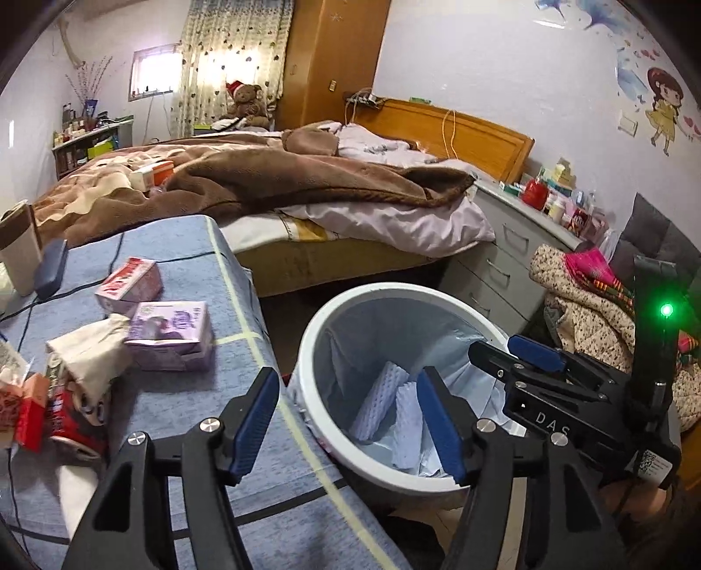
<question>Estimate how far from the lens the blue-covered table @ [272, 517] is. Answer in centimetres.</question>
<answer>It's about 12.8 centimetres away.</answer>
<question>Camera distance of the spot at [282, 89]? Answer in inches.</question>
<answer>That's 72.8 inches.</answer>
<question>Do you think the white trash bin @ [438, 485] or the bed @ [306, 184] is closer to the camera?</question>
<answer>That's the white trash bin.</answer>
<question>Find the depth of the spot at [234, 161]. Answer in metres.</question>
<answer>0.589 metres or so.</answer>
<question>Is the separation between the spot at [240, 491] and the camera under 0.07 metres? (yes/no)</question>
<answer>no</answer>
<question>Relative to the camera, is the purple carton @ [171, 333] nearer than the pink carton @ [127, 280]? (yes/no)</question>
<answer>yes</answer>
